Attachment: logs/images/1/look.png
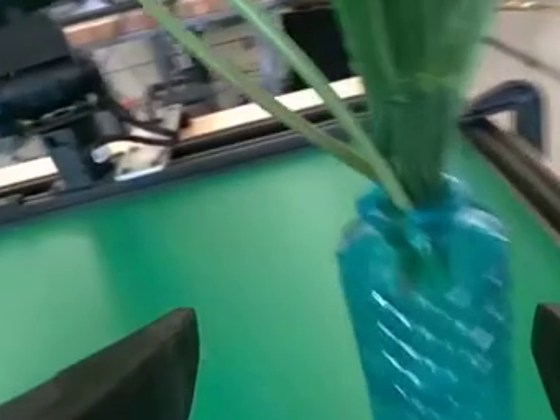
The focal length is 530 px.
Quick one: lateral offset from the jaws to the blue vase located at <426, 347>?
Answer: 2.8 centimeters right
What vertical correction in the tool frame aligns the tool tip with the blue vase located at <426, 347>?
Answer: 4.0 centimeters down
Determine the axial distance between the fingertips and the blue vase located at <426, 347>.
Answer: around 6.0 centimeters
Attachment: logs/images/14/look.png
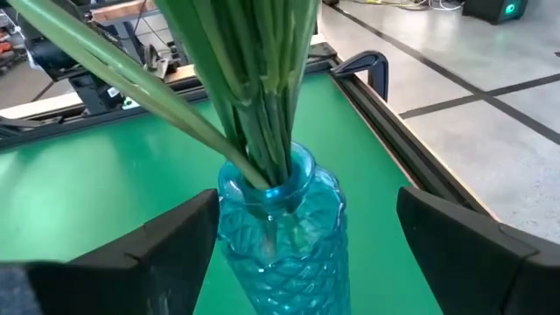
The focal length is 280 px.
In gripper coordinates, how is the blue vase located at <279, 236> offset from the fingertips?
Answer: 1.0 centimeters left, 1.0 centimeters down, 0.7 centimeters back
